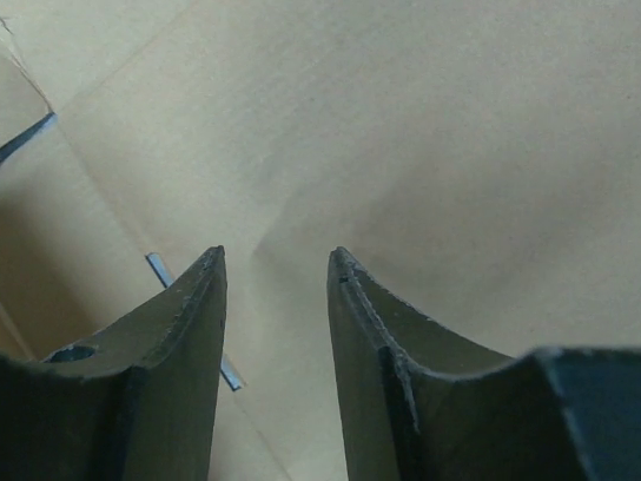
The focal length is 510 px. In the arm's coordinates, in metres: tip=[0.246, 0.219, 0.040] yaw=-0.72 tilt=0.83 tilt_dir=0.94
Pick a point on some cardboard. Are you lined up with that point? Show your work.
Cardboard: at (458, 94)
Spot straight below the gripper: (283, 245)
Error right in the image ≈ 0.055 m
Error up in the image ≈ 0.048 m
Image right, in the arm's axes = (cos(yaw), sin(yaw)) = (cos(-0.72), sin(-0.72)) = (0.752, -0.659)
Image up, in the arm's axes = (-sin(yaw), cos(yaw)) = (0.659, 0.752)
Move = error right × image right + error up × image up = 0.055 × (0.752, -0.659) + 0.048 × (0.659, 0.752) = (0.073, 0.000) m
New position = tip + move = (0.246, 0.219) + (0.073, 0.000) = (0.319, 0.219) m
Length of the move = √(0.073² + 0.000²) = 0.073 m
Lined up (within 0.02 m)? 0.073 ≥ 0.02, so no
